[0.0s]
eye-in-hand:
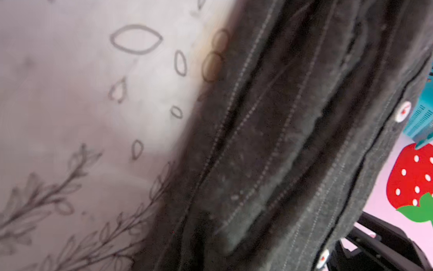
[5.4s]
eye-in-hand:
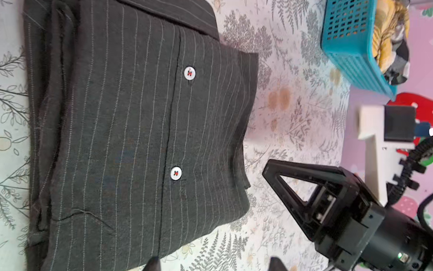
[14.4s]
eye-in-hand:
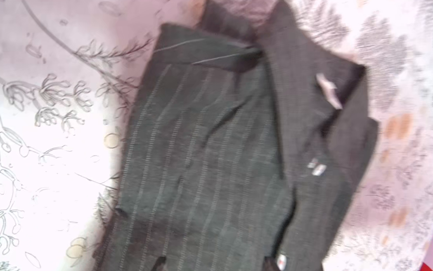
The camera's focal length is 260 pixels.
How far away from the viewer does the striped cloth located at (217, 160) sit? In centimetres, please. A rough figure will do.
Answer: roughly 17 cm
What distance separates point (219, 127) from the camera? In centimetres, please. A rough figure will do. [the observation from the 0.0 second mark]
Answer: roughly 7 cm
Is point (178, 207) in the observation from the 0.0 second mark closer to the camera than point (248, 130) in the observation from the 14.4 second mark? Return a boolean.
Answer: true
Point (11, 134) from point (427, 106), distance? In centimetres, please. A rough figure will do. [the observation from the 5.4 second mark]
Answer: roughly 84 cm
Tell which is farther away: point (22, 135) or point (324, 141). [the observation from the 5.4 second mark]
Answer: point (324, 141)
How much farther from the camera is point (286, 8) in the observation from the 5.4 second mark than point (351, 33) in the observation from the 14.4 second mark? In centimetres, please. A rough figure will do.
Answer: 18 cm
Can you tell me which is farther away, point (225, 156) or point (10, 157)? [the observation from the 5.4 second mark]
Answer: point (225, 156)
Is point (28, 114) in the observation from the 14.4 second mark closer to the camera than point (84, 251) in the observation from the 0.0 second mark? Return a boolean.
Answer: false
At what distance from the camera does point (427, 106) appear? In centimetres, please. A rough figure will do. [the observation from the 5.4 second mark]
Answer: roughly 66 cm
